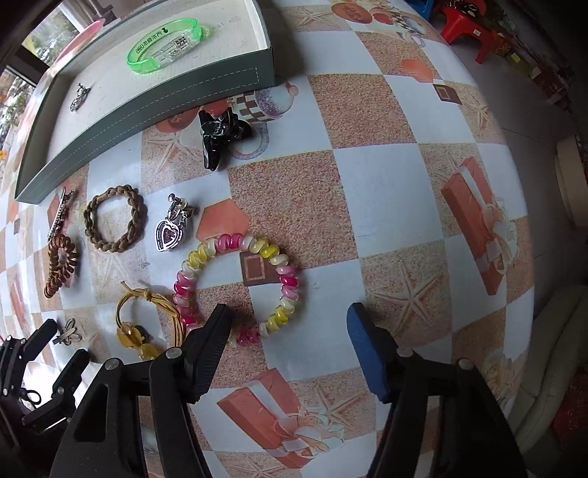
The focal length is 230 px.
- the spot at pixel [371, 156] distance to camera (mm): 124
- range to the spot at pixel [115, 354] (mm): 123
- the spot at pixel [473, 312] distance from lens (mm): 119
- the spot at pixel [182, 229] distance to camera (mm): 120
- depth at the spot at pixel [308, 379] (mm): 121
